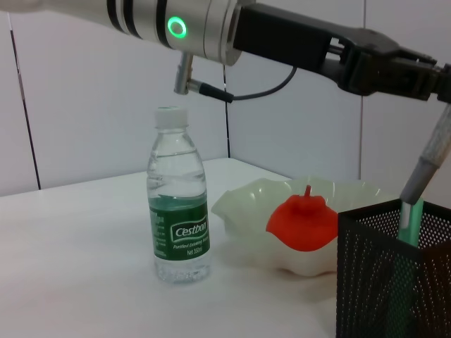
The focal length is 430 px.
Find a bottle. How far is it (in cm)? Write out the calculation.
Location: (176, 174)
Opposite edges: (171, 107), (183, 282)
Span in pixels = √((183 − 171)² + (282 − 107)²) = 175 px
True span ≈ 17.6 cm
Depth = focal length × true span ÷ span in pixels = 430 × 17.6 ÷ 175 = 43.2 cm
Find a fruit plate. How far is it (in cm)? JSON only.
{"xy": [244, 208], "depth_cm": 55.1}
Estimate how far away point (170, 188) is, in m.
0.409
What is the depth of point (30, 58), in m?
0.744
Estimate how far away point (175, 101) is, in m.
0.884
